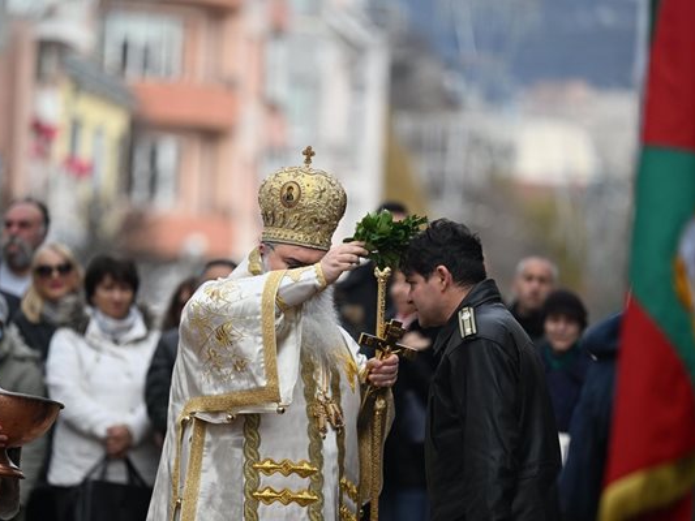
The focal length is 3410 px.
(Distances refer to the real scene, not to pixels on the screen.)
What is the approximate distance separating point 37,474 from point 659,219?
9.69 m

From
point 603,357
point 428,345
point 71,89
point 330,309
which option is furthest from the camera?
point 71,89

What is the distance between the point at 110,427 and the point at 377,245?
4911 millimetres

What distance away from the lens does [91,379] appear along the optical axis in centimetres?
1866

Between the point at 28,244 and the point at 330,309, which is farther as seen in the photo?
the point at 28,244

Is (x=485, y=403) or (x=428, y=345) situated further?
(x=428, y=345)

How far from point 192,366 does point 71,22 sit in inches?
2248

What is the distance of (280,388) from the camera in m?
13.8

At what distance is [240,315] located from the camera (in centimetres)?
1392

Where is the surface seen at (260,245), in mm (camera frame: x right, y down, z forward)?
(-368, -63, 14370)

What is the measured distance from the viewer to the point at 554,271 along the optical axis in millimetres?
21929

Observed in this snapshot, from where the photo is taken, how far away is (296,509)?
14.1 m

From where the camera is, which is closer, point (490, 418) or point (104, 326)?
point (490, 418)

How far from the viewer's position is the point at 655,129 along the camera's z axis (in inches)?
376

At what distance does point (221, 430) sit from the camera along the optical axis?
1418 cm

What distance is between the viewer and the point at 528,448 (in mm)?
12991

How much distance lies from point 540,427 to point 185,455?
74.2 inches

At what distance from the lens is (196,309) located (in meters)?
14.1

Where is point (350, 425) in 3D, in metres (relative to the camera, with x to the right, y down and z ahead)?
(0.01, 0.69, 14.35)

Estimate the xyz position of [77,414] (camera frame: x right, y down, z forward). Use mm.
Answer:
(-1449, 830, 18307)

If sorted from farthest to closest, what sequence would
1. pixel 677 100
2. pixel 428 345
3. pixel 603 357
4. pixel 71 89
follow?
pixel 71 89 > pixel 428 345 > pixel 603 357 > pixel 677 100

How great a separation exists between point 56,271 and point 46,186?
1813 inches

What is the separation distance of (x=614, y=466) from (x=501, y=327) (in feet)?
12.1
